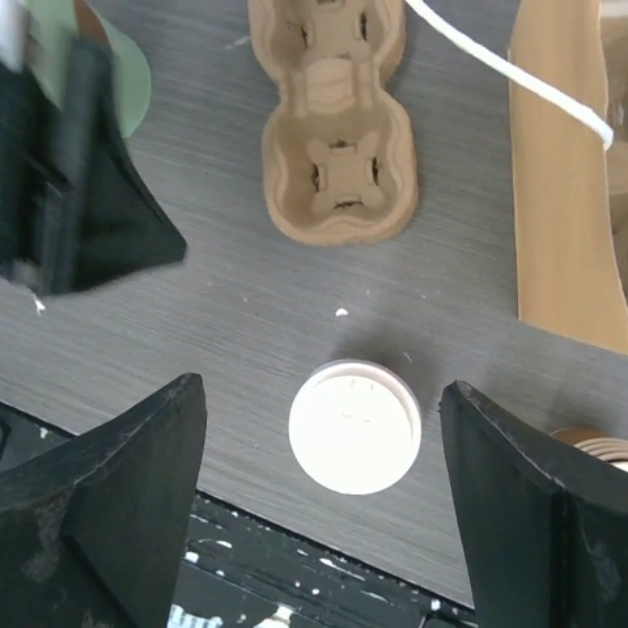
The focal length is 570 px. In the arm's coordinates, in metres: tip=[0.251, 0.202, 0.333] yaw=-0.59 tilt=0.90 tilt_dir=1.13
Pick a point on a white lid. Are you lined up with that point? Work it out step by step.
White lid: at (353, 411)
Spot straight below the gripper: (398, 346)
Gap right in the image: about -0.023 m
Gap up in the image: about -0.039 m
Image right, in the arm's axes = (cos(yaw), sin(yaw)) = (cos(-0.59), sin(-0.59)) = (0.831, -0.556)
Image up, in the arm's axes = (-sin(yaw), cos(yaw)) = (0.556, 0.831)
Move = gap right * image right + gap up * image up = -0.023 * (0.831, -0.556) + (-0.039) * (0.556, 0.831) = (-0.041, -0.020) m
Target = tip + move = (0.251, 0.202) + (-0.041, -0.020) = (0.210, 0.182) m
Distance to move = sqrt((-0.041)^2 + (-0.020)^2) = 0.046 m
Lined up (within 0.02 m)? 0.046 >= 0.02, so no
